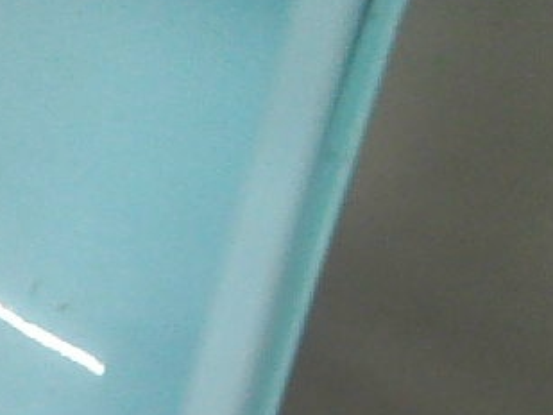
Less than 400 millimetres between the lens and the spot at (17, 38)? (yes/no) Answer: yes
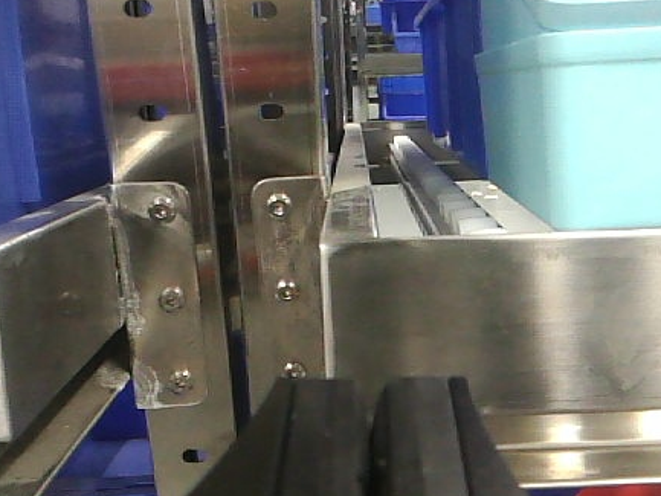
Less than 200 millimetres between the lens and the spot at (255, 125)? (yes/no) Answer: no
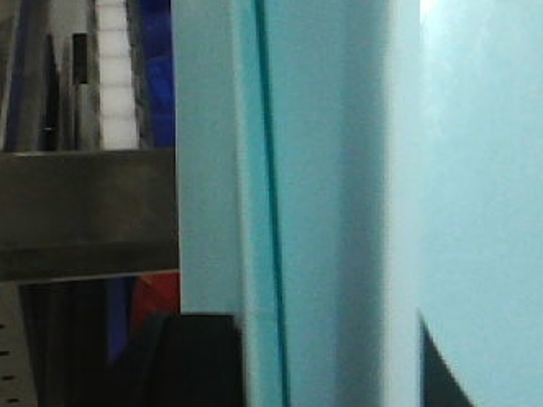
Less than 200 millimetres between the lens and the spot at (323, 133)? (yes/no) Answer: yes
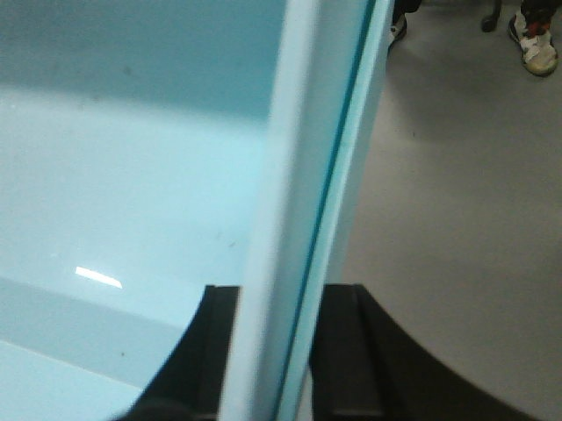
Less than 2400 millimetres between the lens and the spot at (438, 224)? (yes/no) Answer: yes
